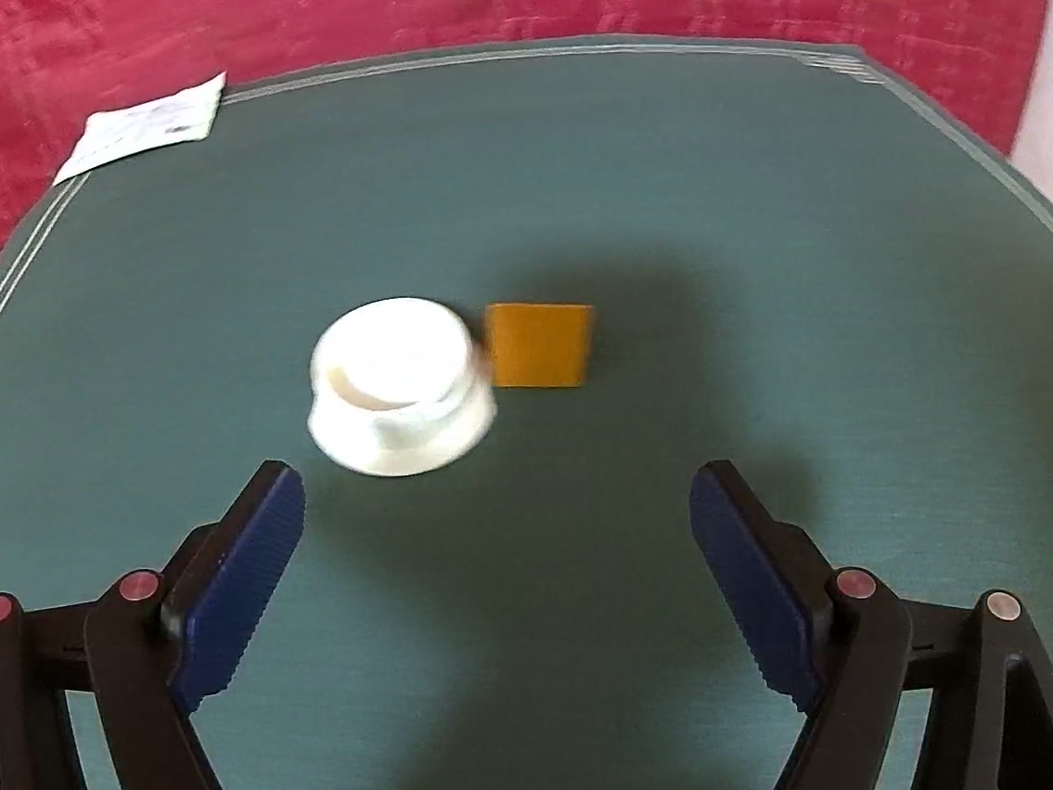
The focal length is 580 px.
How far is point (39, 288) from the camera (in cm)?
25.9
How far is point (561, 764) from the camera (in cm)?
11.2
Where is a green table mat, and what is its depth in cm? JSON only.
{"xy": [591, 178], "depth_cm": 29.7}
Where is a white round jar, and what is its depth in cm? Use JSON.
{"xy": [401, 392], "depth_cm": 17.1}
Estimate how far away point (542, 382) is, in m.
0.198
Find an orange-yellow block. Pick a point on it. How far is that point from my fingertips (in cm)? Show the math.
Where the fingertips would meet: pixel (500, 463), depth ≈ 13.1 cm
Orange-yellow block: pixel (542, 345), depth ≈ 18.4 cm
Ahead = object depth - fingertip depth = 18.4 - 13.1 = 5.3 cm
Right of the fingertips ≈ 1.3 cm
Down from the fingertips ≈ -2.5 cm
Straight-line distance = √(ahead² + right² + down²) = √(5.3² + 1.3² + (-2.5)²) = 6.0 cm
